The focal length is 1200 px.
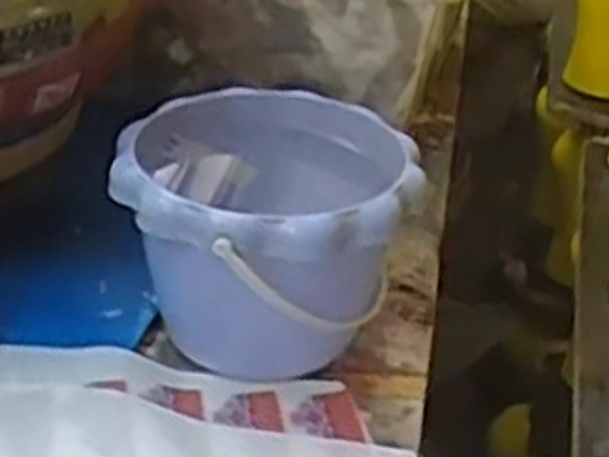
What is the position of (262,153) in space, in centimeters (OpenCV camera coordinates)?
(-2.4, -4.3, 67.8)

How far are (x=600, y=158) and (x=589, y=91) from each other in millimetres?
189

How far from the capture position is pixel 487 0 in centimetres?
216.7

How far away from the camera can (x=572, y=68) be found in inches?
48.06

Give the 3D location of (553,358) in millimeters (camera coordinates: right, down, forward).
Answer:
(255, 133, 1235)

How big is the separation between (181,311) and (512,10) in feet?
5.44

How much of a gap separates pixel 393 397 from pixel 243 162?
155mm

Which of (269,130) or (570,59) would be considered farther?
(570,59)

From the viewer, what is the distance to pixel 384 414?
0.62 meters

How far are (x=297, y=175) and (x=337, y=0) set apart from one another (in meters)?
0.16

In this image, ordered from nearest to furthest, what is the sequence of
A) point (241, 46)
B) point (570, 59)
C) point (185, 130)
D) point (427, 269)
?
point (185, 130) < point (427, 269) < point (241, 46) < point (570, 59)

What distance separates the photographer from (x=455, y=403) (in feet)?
4.08

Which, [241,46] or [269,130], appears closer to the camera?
[269,130]

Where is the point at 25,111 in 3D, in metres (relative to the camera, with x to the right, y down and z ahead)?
(-0.145, -0.061, 0.619)

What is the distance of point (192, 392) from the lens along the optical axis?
0.62 m

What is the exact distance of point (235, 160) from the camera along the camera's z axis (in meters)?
0.67

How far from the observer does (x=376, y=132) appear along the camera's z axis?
2.167 feet

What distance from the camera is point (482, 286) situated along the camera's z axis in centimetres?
138.0

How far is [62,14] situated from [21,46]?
0.086 feet

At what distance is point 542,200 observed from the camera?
4.955 feet

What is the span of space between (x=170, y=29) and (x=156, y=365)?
0.31 m

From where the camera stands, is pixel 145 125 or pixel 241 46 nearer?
pixel 145 125

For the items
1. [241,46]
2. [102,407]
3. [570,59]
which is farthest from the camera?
[570,59]
